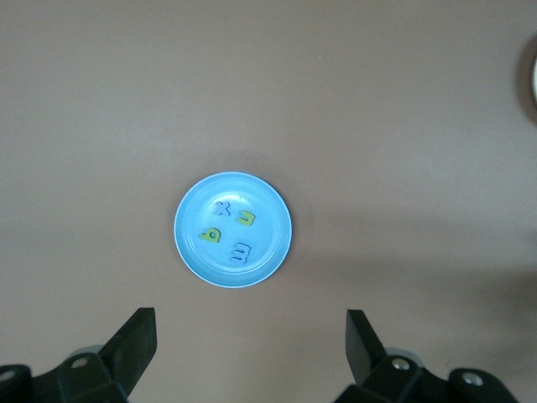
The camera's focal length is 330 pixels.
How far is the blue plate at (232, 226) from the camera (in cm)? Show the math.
Real span ≈ 20.0 cm
Opposite edges: (174, 230), (291, 230)
Apparent span = 291 - 174 = 117 px
Distance from the camera = focal length * real span / apparent span = 330 * 20.0 / 117 = 56.4 cm
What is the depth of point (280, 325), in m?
0.59
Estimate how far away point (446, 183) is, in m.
0.57
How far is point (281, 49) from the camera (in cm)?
54.9
